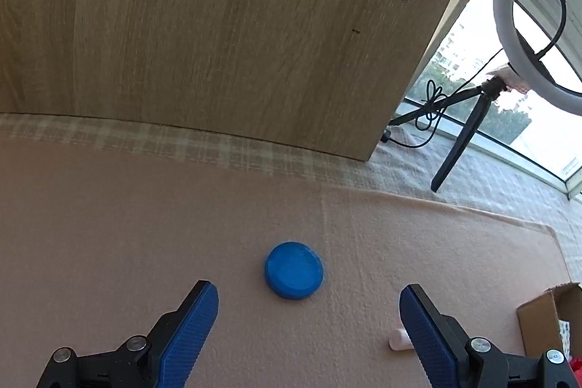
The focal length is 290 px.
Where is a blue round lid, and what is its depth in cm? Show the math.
Location: (294, 270)
Edges: (271, 249), (314, 292)
Size in pixels = sqrt((314 - 271)^2 + (292 - 249)^2) = 61 px
Real size ≈ 5.0 cm
Depth = focal length * real size / size in pixels = 290 * 5.0 / 61 = 23.8 cm
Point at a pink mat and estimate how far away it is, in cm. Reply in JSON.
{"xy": [75, 262], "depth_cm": 17.6}
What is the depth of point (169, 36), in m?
0.220
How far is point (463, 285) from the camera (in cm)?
30.8
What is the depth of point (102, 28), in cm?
19.1
